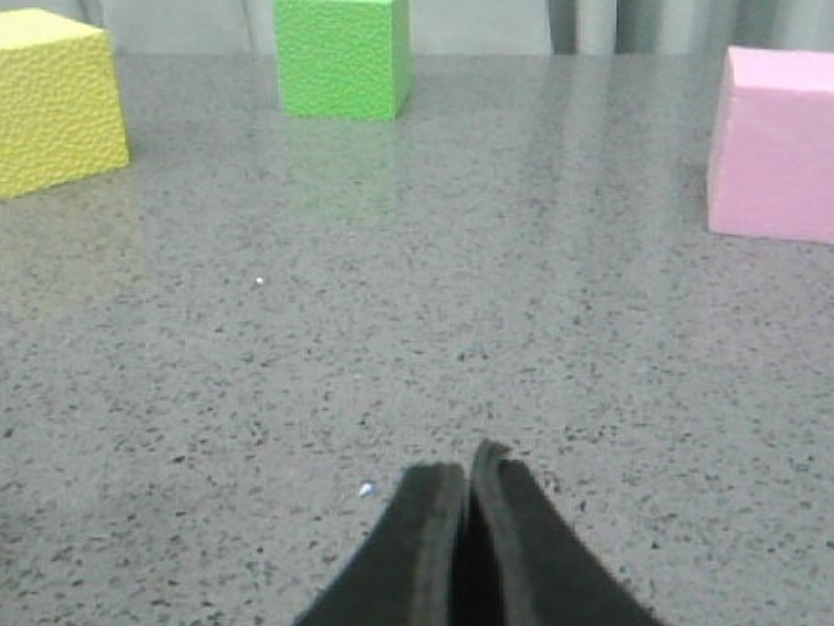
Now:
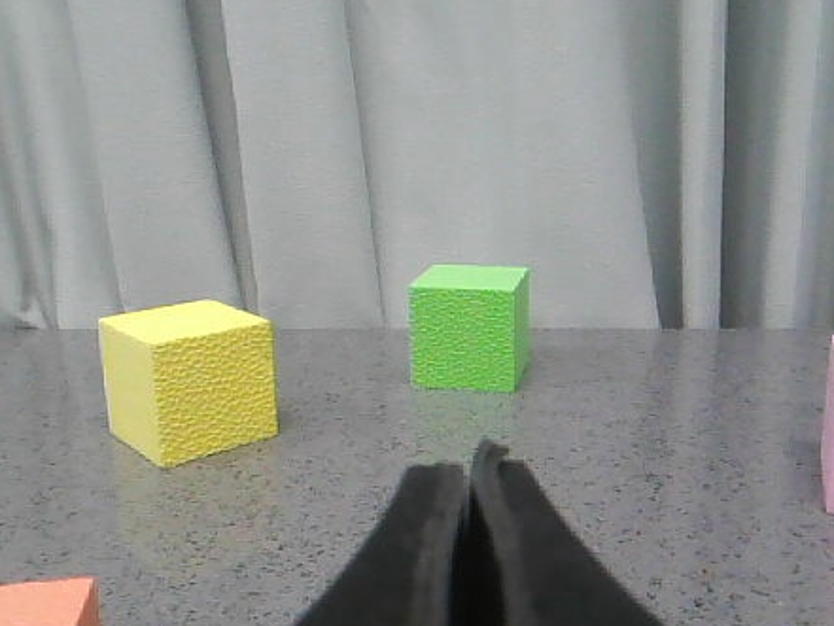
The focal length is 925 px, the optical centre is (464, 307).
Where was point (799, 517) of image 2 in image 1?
[681, 237]
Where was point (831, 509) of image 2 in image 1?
[713, 228]
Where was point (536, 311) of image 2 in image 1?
[418, 33]
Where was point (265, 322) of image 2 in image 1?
[101, 32]
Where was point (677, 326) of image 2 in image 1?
[570, 51]
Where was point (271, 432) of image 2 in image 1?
[122, 161]
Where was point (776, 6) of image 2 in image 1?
out of view
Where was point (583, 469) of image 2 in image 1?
[465, 196]
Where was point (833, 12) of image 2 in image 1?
out of view
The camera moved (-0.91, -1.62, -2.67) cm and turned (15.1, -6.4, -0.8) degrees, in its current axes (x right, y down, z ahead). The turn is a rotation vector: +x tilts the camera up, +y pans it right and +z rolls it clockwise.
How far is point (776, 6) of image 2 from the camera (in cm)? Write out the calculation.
Same point in image 1: out of view, so can't triangulate
Depth ~ 62.3 cm
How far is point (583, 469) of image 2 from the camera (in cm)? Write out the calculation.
Same point in image 1: (465, 196)
Lens distortion: small
Corrected for the turn = (465, 196) rotated by (-15.1, 6.4, 0.8) degrees = (569, 442)
Parallax in y = 442 - 469 = -27 px
Pixels from centre = 442 - 307 = 135 px
Depth = (focal length * move down - pixels from centre * move ahead) / parallax = (925 * (-1.62) - 135 * (-2.67)) / (-27) = (-1498.5 - (-360.45)) / (-27) = -1138.05 / (-27) = 42.1 cm
